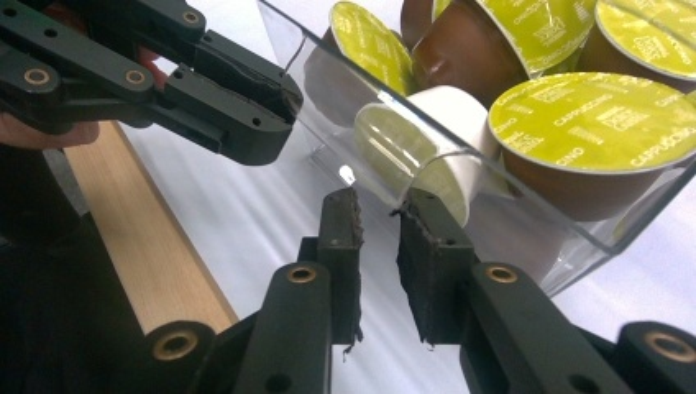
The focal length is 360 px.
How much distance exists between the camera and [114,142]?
0.26m

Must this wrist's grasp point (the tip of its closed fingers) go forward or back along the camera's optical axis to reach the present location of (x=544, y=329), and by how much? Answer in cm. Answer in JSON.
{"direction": "back", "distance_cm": 5.9}

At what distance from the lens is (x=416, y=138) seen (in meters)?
0.09

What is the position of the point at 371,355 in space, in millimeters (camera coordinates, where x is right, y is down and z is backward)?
(10, 68, -153)

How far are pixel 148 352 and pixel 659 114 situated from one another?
0.13 meters

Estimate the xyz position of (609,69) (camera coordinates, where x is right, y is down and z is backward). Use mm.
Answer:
(97, -47, -131)

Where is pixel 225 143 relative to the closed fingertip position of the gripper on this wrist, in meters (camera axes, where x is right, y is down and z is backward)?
(-0.050, -0.025, -0.009)

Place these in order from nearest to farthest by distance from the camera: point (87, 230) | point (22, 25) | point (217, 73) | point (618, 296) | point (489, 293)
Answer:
1. point (489, 293)
2. point (22, 25)
3. point (217, 73)
4. point (618, 296)
5. point (87, 230)

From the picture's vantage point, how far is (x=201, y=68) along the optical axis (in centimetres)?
12.6

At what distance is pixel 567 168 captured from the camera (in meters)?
0.09

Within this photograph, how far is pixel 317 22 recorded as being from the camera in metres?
0.30

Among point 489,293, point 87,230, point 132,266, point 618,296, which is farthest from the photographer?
point 87,230

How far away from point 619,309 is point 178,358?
0.589 feet

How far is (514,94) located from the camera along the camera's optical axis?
0.385 ft

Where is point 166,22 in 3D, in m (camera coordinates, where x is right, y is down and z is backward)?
(-0.063, -0.061, -0.124)

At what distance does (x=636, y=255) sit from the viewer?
16.8cm

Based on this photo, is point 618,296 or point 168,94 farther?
point 618,296

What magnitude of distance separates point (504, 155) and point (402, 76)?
0.06 m

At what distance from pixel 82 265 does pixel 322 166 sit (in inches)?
6.52

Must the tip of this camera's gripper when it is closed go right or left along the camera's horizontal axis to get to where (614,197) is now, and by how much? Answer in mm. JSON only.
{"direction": "right", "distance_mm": 60}

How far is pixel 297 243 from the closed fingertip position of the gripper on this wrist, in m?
0.08

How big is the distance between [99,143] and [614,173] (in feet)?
1.01

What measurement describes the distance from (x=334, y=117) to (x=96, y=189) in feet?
0.70

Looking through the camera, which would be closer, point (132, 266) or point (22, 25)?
point (22, 25)

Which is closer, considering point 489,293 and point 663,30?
point 489,293

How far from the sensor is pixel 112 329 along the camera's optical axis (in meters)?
0.20

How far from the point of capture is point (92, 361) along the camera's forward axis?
190mm
